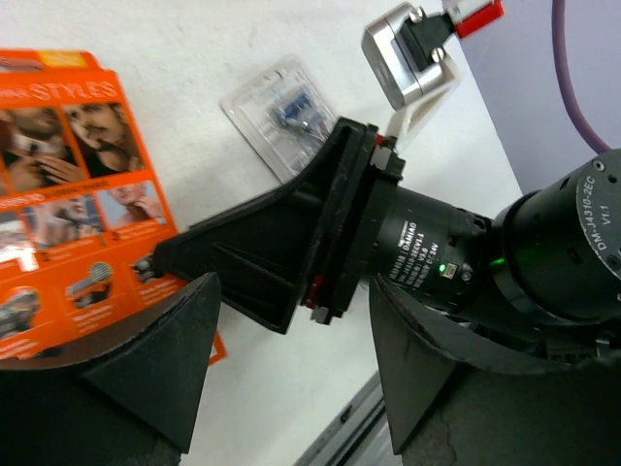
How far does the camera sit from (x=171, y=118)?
0.832ft

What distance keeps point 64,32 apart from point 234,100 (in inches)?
4.36

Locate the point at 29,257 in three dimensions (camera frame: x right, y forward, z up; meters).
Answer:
(-0.126, 0.170, -0.009)

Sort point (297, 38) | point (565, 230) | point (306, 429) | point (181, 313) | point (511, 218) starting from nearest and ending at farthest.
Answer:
point (181, 313) < point (565, 230) < point (511, 218) < point (306, 429) < point (297, 38)

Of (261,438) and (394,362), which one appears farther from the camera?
(261,438)

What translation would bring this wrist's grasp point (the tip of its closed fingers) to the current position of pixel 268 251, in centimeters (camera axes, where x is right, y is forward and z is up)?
(-1.4, 3.2, 1.0)

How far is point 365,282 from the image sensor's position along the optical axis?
19.3 centimetres

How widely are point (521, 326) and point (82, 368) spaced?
0.629ft

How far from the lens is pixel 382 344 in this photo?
126 millimetres

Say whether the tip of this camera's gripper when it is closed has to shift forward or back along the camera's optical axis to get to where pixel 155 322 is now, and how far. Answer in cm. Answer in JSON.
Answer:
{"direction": "back", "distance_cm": 5.5}

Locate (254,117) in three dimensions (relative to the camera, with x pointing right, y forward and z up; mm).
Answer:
(-42, 295, 92)

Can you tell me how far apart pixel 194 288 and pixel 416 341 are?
7.3cm

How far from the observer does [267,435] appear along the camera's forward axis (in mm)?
251

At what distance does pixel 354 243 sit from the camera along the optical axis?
0.555 feet

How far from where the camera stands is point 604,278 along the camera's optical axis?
0.405 feet

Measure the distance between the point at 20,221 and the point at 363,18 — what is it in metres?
0.39

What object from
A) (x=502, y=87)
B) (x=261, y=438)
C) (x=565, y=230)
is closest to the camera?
(x=565, y=230)

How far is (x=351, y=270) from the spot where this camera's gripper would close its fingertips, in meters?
0.03

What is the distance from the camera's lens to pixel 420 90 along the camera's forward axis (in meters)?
0.17

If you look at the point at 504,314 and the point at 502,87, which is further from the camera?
the point at 502,87

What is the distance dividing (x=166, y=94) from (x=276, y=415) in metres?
0.23

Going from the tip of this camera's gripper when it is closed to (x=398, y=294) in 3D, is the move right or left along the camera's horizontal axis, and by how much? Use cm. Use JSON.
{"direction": "right", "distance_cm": 3.3}

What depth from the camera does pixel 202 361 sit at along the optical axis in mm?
126

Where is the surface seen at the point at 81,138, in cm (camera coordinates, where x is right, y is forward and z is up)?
(-11.7, 19.4, 5.1)

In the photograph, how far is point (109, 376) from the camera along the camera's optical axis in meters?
0.07

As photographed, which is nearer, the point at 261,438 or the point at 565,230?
the point at 565,230

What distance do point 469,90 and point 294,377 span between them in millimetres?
475
